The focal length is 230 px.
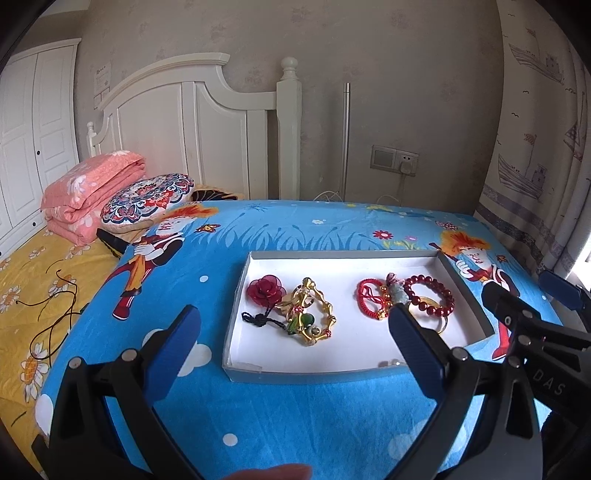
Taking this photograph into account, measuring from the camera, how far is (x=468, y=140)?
591 millimetres

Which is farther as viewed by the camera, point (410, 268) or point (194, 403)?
point (410, 268)

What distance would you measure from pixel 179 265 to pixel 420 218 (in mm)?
500

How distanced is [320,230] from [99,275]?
69.4cm

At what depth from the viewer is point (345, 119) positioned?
633mm

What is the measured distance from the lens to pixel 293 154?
0.761 meters

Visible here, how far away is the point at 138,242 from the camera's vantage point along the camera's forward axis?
1.221ft

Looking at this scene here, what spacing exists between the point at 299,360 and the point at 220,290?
140 mm

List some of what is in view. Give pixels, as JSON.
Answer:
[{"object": "gold link bracelet", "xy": [314, 314]}]

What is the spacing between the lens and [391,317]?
4.14 inches

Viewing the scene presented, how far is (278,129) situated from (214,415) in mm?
801

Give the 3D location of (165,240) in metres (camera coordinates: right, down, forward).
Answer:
(-0.239, -0.006, 0.374)

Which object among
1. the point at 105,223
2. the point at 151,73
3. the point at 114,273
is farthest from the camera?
the point at 151,73

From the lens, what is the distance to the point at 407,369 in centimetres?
17.6

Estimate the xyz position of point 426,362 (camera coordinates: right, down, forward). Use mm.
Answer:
(50, 45, 67)

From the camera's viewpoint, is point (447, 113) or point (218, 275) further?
point (447, 113)

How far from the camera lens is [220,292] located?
281mm

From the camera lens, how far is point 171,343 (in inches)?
2.99
